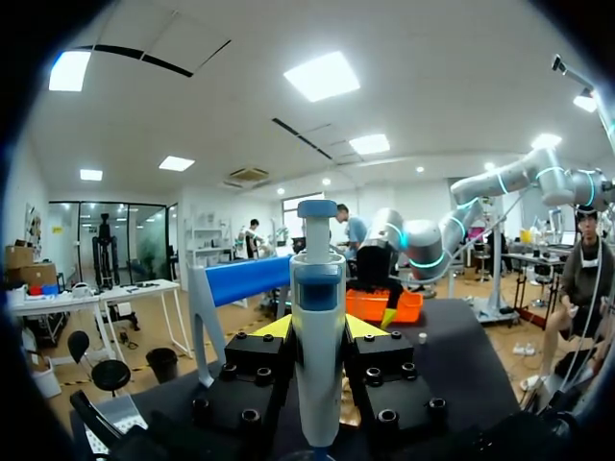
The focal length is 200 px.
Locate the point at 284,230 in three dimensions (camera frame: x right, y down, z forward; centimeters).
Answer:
(-63.3, -18.3, 393.0)

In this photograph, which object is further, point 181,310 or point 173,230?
point 173,230

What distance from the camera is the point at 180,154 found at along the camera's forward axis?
2.627 metres

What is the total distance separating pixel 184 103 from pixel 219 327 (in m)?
2.448

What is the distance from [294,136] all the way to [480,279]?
462.7 cm

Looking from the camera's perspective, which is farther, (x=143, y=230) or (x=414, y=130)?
(x=143, y=230)

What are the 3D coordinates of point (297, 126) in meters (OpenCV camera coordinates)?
(-0.280, -1.587, 2.511)

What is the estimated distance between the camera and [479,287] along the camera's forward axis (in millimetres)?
2920

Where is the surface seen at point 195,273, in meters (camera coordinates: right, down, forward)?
(-0.194, 0.052, 0.280)

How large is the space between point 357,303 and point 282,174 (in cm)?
437.4

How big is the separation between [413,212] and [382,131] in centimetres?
298.2

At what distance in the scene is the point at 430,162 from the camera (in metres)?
3.685

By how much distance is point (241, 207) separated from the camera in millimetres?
5558

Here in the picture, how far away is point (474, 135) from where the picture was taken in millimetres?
2346

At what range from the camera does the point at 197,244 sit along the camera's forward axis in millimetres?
4233

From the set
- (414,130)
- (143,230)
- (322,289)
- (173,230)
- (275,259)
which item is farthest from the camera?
(173,230)

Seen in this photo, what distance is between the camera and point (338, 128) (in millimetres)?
2636

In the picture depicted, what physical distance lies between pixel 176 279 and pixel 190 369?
470.9 centimetres

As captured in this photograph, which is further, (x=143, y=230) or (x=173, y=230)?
(x=173, y=230)

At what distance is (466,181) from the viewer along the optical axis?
0.614 m

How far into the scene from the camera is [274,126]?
2.442 metres

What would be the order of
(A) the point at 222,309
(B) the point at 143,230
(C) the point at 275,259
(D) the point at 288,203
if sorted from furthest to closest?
(D) the point at 288,203 → (B) the point at 143,230 → (A) the point at 222,309 → (C) the point at 275,259

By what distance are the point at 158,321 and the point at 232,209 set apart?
3.704 m
